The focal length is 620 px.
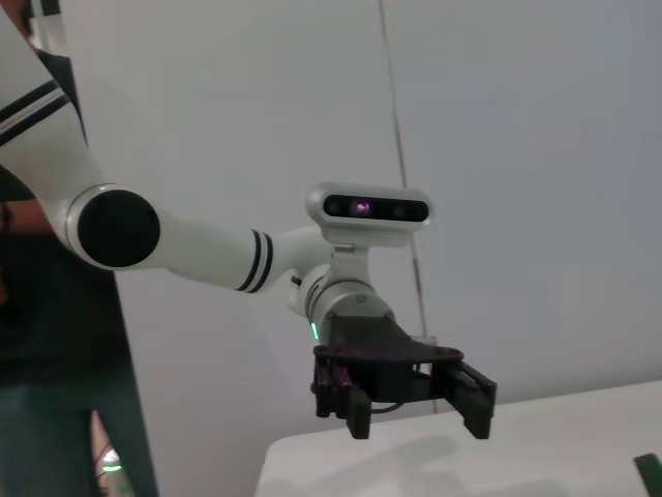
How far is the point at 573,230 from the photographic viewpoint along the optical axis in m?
0.811

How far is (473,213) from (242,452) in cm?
43.5

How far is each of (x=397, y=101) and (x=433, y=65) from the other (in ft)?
0.203

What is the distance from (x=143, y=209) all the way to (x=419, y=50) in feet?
1.476

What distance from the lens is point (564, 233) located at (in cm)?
81.1

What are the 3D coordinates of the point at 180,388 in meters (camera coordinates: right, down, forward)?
(-0.205, 0.180, 0.818)

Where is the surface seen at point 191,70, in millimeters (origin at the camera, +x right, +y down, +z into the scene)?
(-180, -221, 775)

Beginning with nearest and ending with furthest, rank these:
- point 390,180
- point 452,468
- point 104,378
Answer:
point 452,468
point 390,180
point 104,378

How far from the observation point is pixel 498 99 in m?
0.784

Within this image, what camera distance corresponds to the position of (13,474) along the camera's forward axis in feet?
3.045

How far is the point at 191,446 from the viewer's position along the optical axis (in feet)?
2.719

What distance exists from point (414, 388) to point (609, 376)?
0.530 m

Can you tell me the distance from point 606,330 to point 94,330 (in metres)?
0.727

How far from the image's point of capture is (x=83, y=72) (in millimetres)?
772

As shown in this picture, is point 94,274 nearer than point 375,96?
No

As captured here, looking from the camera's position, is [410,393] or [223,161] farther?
[223,161]

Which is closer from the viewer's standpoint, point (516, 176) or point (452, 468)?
point (452, 468)

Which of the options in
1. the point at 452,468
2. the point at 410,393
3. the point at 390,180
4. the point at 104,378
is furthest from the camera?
the point at 104,378

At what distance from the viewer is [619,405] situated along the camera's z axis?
2.555ft

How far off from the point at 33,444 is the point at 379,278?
57.3 cm

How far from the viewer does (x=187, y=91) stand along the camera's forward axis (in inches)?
30.60

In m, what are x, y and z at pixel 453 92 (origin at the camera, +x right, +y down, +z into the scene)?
(0.144, -0.196, 0.782)

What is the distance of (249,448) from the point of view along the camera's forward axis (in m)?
0.832
